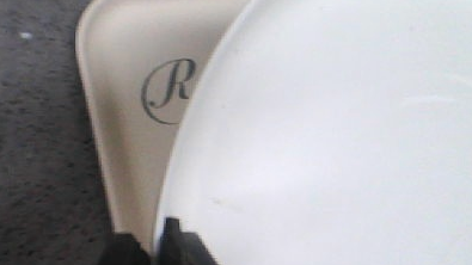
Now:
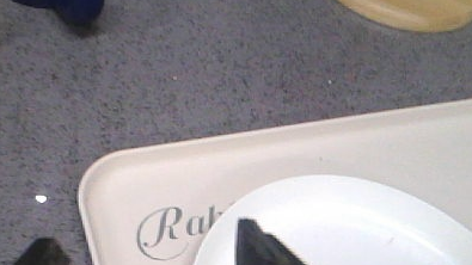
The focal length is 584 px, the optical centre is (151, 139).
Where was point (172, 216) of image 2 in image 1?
[184, 70]
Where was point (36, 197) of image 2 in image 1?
[20, 33]
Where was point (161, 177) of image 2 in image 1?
[175, 20]
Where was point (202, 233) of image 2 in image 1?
hidden
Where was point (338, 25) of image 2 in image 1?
out of view
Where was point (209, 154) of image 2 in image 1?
out of view
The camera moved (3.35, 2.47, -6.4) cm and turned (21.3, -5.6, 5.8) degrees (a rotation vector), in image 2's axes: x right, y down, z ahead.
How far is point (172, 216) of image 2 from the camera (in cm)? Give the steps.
Match in image 1: (184, 70)
Lens distortion: small
Corrected for the turn = (184, 70) rotated by (-21.3, 5.6, -5.8) degrees = (248, 285)
Disparity in x = 248 - 172 = 76 px
Pixels from centre = 248 - 151 = 97 px
Depth = (focal length · move right - pixels from centre · move ahead) / disparity = (584 · 3.35 - 97 · (-6.4)) / 76 = (1956.4 - (-620.8)) / 76 = 2577.2 / 76 = 33.9 cm
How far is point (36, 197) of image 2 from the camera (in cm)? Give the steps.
Match in image 1: (20, 33)
Lens distortion: small
Corrected for the turn = (20, 33) rotated by (-21.3, 5.6, -5.8) degrees = (80, 263)
Disparity in y = 263 - 197 = 66 px
Pixels from centre = 263 - 139 = 124 px
Depth = (focal length · move down - pixels from centre · move ahead) / disparity = (584 · 2.47 - 124 · (-6.4)) / 66 = (1442.48 - (-793.6)) / 66 = 2236.08 / 66 = 33.9 cm
